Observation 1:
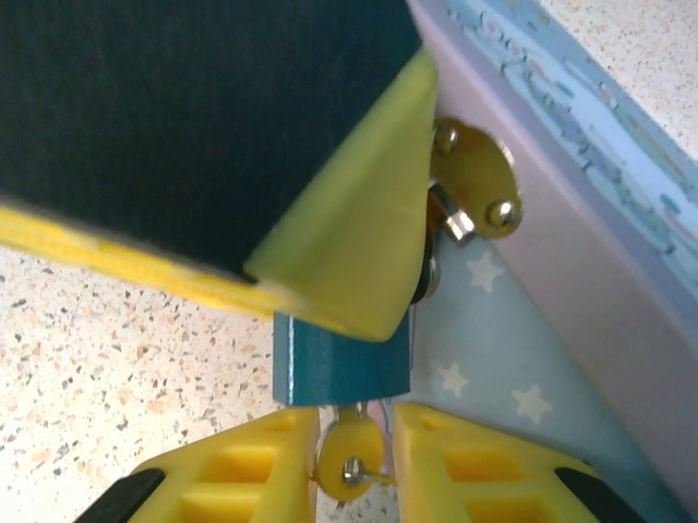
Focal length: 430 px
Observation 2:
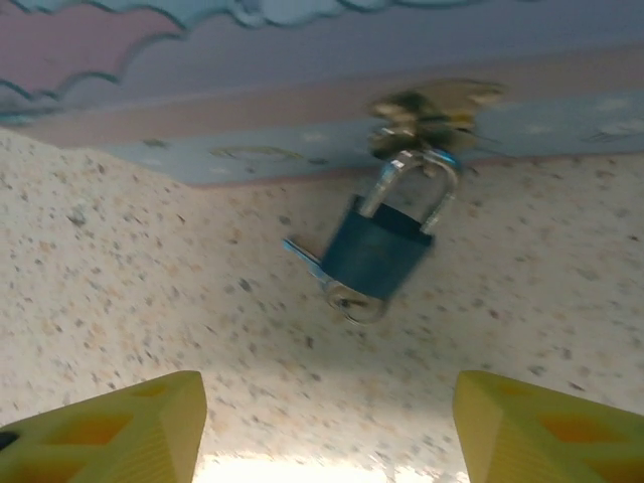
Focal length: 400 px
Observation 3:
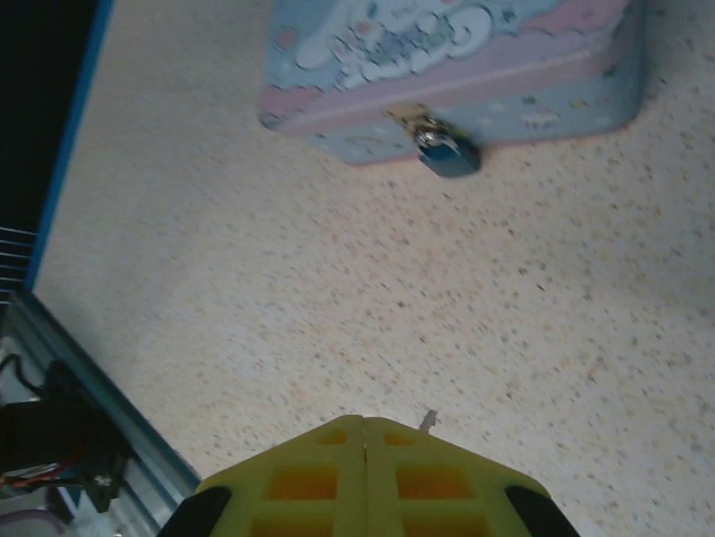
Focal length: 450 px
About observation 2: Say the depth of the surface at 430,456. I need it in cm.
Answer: 12.4 centimetres
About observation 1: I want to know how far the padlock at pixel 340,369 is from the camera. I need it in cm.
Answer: 6.6 centimetres
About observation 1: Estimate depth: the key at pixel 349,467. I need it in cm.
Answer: 7.4 centimetres
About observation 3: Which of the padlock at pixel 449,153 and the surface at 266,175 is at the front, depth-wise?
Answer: the padlock at pixel 449,153
